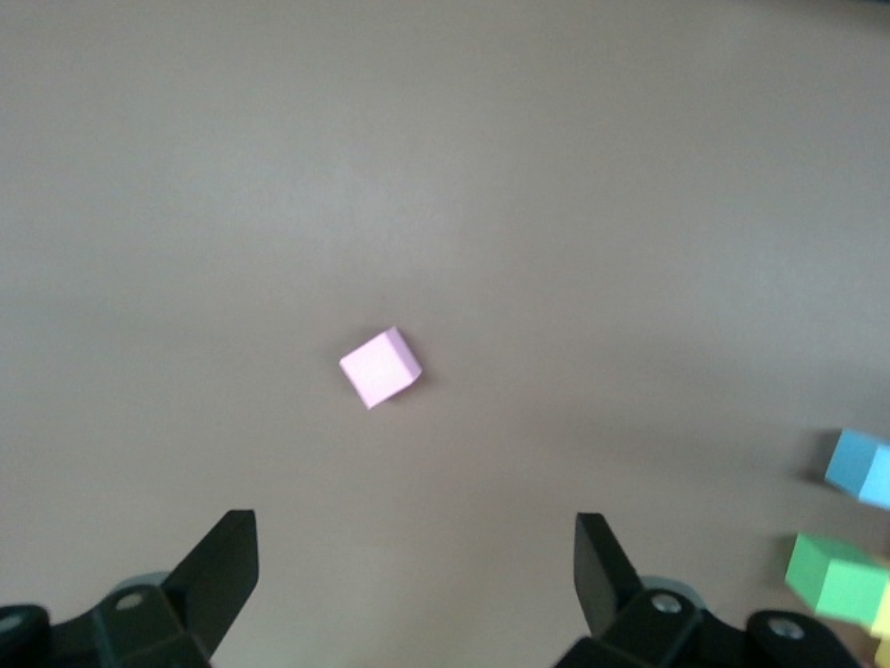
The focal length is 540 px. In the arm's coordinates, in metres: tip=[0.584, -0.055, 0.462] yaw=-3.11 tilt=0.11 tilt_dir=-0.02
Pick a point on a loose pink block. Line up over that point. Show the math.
Loose pink block: at (380, 368)
Where the gripper would land: (484, 359)
Gap right in the image ≈ -0.109 m
Gap up in the image ≈ -0.002 m
Image right, in the arm's axes = (cos(yaw), sin(yaw)) = (cos(-3.11), sin(-3.11)) = (-1.000, -0.032)
Image up, in the arm's axes = (-sin(yaw), cos(yaw)) = (0.032, -1.000)
Move = gap right × image right + gap up × image up = -0.109 × (-1.000, -0.032) + (-0.002) × (0.032, -1.000) = (0.109, 0.005) m
Target = tip + move = (0.584, -0.055) + (0.109, 0.005) = (0.693, -0.050) m
Length of the move = √(0.109² + 0.005²) = 0.109 m
Lined up already (within 0.02 m)? 0.109 ≥ 0.02, so no
